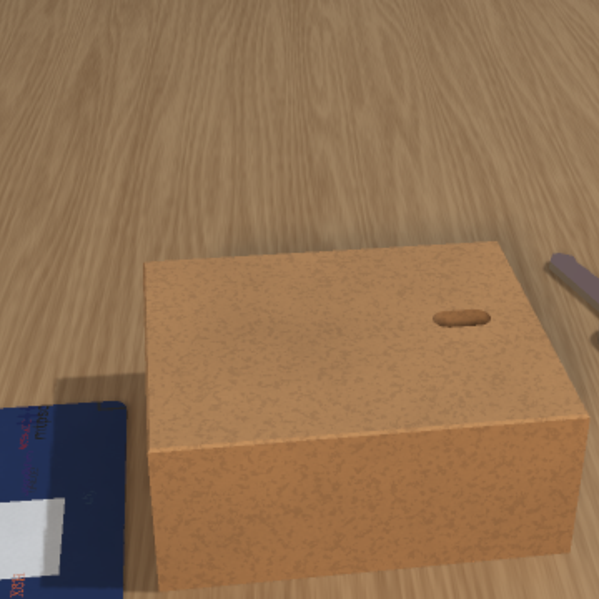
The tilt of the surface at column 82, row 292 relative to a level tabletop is 0 degrees.
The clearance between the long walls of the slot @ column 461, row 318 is 0.6 cm.
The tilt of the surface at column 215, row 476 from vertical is 0 degrees.
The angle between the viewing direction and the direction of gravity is 58 degrees.
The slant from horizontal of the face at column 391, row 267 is 0 degrees.
